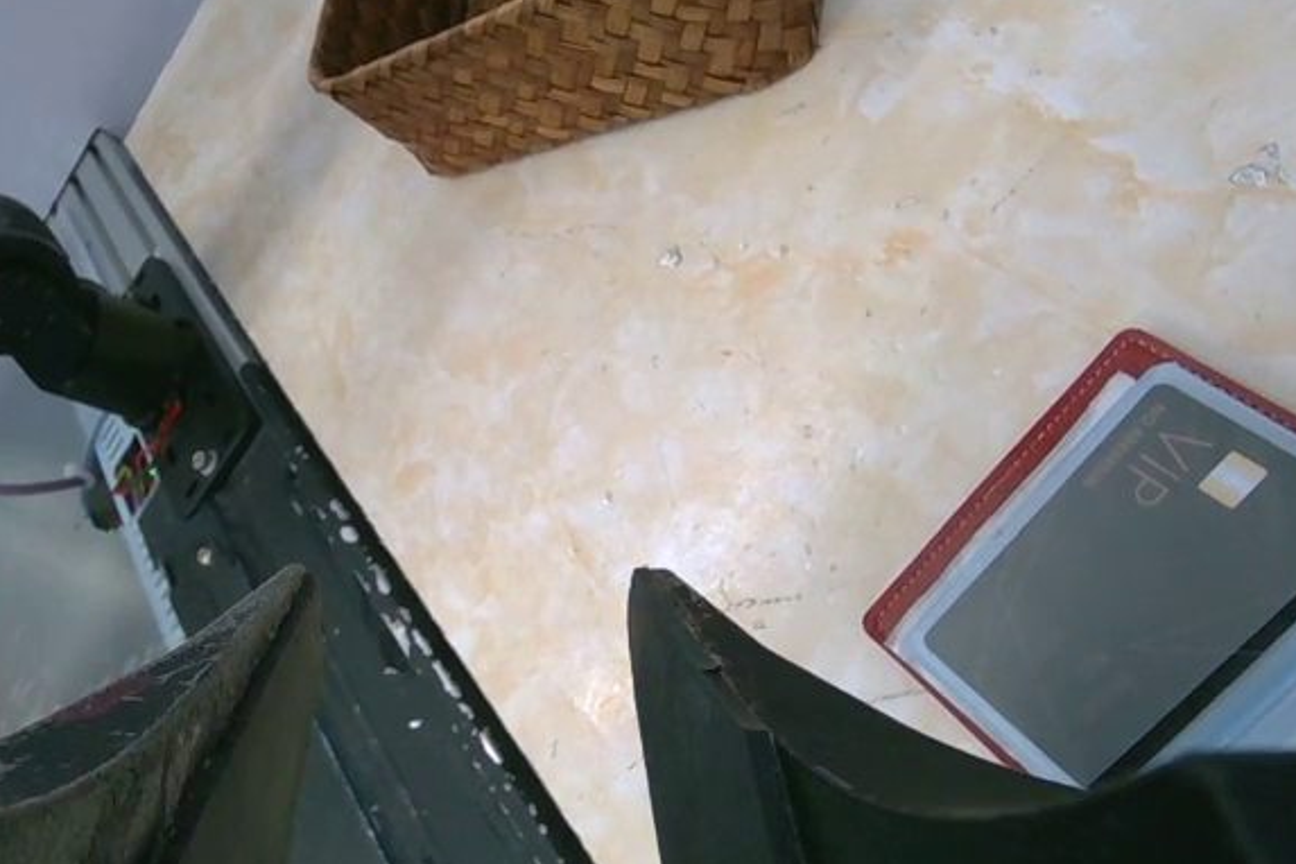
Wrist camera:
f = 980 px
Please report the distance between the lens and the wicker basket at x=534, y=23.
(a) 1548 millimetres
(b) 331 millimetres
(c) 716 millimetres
(b)
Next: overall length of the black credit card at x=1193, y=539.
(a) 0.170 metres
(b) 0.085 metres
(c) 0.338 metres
(b)
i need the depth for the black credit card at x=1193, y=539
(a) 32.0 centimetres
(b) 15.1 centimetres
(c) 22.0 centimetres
(c)
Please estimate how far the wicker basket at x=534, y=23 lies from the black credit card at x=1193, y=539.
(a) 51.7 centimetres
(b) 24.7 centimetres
(b)
